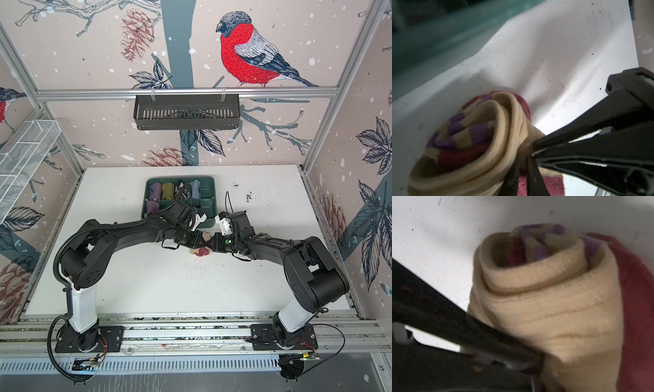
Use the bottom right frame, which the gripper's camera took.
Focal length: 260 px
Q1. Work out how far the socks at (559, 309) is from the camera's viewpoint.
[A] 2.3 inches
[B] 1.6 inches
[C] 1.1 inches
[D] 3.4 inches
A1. [D] 3.4 inches

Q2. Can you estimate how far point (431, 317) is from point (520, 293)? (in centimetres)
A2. 3.2 centimetres.

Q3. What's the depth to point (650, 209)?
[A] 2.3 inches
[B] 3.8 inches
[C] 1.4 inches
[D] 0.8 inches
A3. [B] 3.8 inches

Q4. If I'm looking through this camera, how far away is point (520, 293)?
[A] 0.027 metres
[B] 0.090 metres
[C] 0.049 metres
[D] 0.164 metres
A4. [B] 0.090 metres

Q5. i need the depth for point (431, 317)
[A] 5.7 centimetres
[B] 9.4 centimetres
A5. [B] 9.4 centimetres

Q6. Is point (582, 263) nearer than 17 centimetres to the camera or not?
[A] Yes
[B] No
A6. [A] Yes

